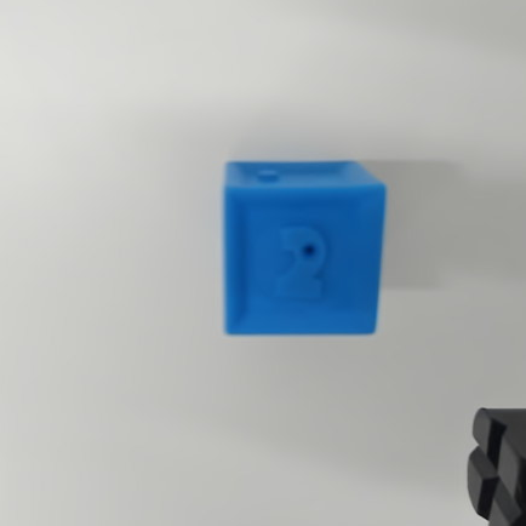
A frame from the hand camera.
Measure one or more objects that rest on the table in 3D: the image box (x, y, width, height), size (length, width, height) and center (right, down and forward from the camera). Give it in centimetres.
- blue cube: [224, 161, 161, 174], [5.5, 5.3, 5.3], [1.3, -0.9, 23.3] cm

